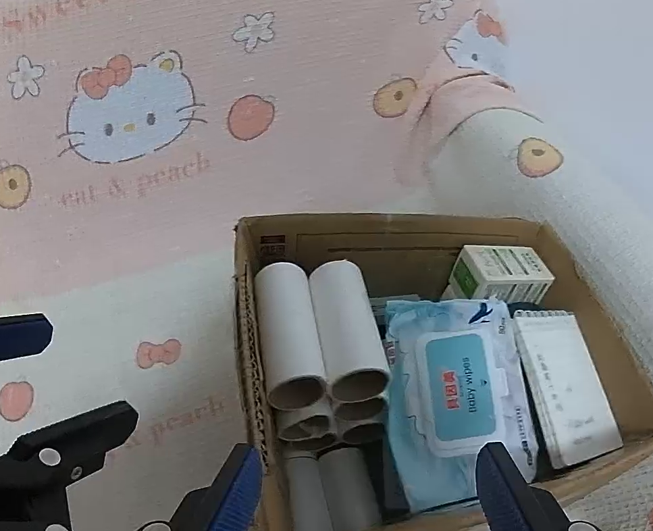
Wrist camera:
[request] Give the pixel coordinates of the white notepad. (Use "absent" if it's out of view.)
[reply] x=565, y=392
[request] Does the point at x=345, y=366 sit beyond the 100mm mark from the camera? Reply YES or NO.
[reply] YES
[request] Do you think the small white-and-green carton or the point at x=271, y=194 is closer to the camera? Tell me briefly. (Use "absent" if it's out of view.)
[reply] Going with the small white-and-green carton.
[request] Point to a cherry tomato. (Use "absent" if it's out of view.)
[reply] absent
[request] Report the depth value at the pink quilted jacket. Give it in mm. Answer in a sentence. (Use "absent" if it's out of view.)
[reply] absent
